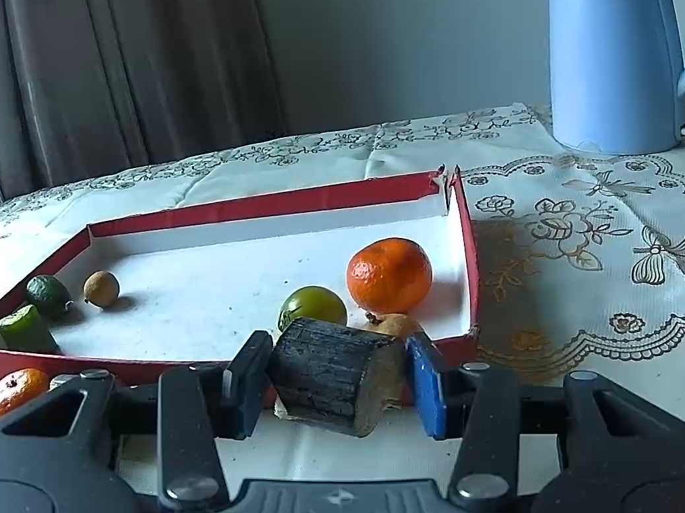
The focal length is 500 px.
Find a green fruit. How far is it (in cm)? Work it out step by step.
Position in the image: (311, 302)
Opposite edges: (281, 310), (343, 303)
Size in the image = sqrt((343 - 281)**2 + (310 - 303)**2) = 62 px
Physical size ~ 3.0 cm
Distance = focal length * physical size / size in the image = 500 * 3.0 / 62 = 24.2 cm
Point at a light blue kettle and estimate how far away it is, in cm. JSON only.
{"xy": [623, 82], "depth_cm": 39.3}
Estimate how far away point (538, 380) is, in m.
0.19
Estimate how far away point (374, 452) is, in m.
0.18
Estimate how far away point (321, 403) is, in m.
0.12
